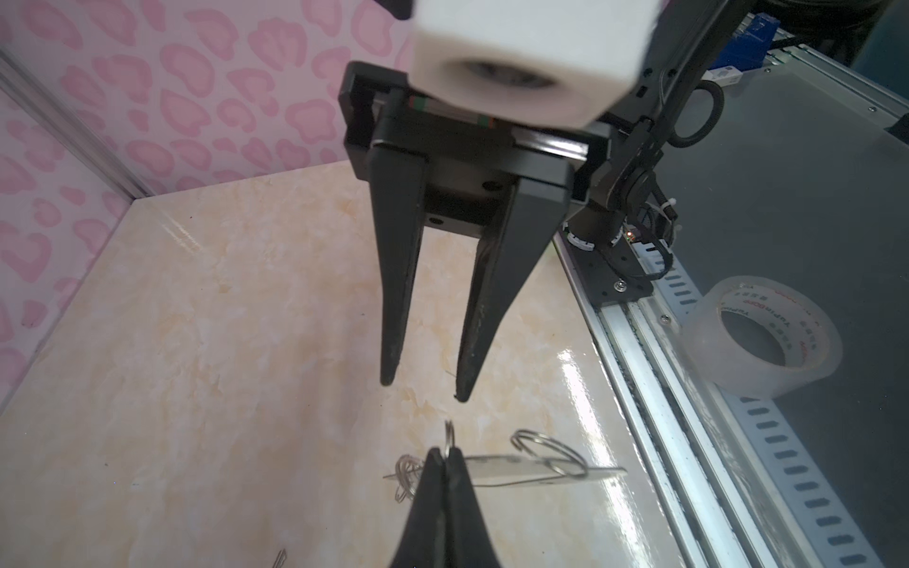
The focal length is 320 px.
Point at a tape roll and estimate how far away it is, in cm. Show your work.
Pixel: (759, 298)
Endpoints: (736, 394), (790, 288)
Size in pixels = sqrt((790 - 736)^2 + (394 - 288)^2) = 119 px
Physical size ≈ 10.8 cm
Depth = focal length * physical size / size in pixels = 320 * 10.8 / 119 = 29.0 cm
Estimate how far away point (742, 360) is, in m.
0.28
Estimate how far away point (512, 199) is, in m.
0.11
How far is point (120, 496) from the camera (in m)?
0.32
